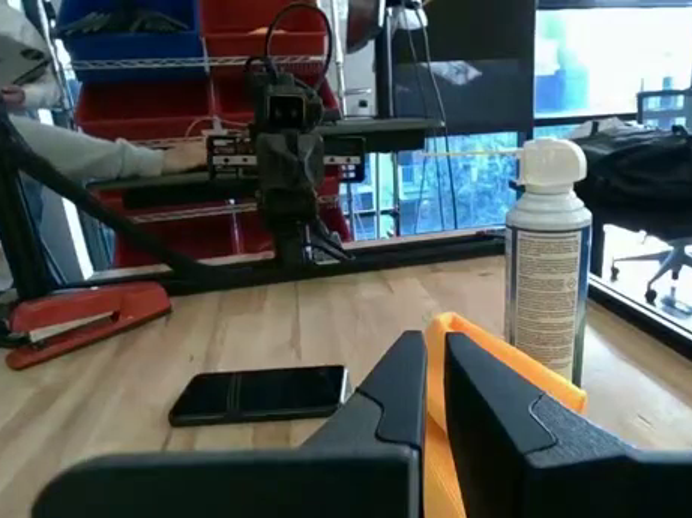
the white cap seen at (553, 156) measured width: 4.5 cm
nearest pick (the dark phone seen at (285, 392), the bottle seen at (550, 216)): the bottle
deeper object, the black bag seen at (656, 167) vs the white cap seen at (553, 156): the black bag
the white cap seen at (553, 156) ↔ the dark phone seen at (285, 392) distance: 30.2 cm
